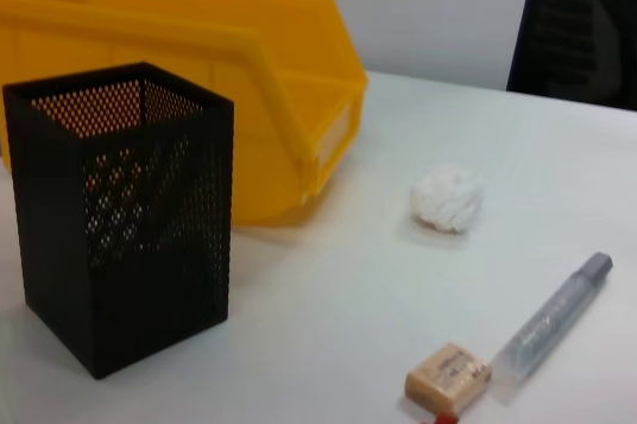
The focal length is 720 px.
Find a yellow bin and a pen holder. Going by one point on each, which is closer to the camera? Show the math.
Yellow bin: pixel (175, 46), depth ≈ 37.9 cm
Pen holder: pixel (121, 213), depth ≈ 28.1 cm
Depths: 28.1 < 37.9
Closer to the camera: pen holder
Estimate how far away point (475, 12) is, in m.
0.70
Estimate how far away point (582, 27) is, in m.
1.46
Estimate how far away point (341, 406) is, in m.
0.30
